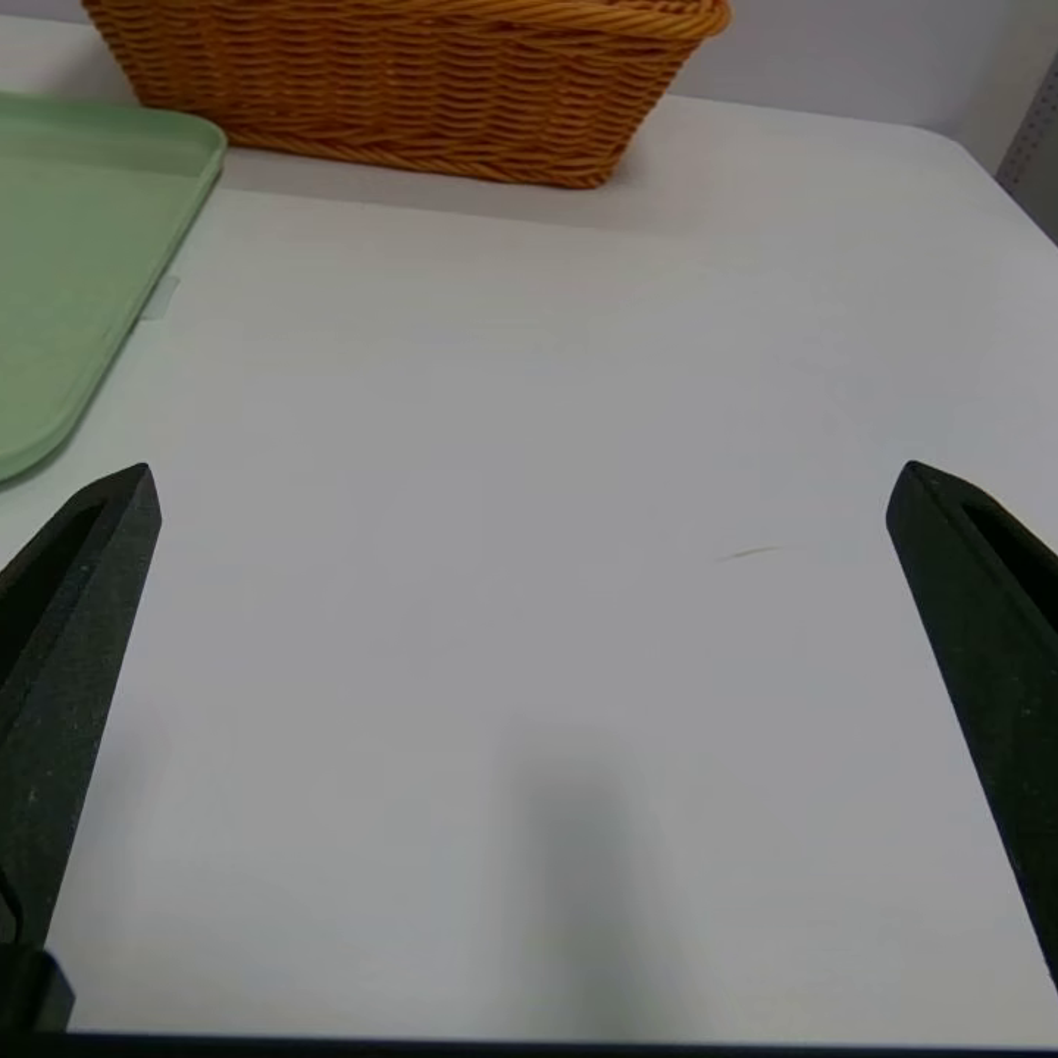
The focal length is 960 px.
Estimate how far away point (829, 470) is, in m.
0.303
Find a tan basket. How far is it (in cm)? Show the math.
Pixel: (416, 80)
Edges: (135, 94), (663, 94)
Size in pixels = 663 - 135 = 528 px
Physical size ~ 23.6 cm
Distance from the camera = focal length * physical size / size in pixels = 960 * 23.6 / 528 = 42.9 cm
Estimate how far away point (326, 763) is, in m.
0.208
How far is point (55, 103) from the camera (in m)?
0.432
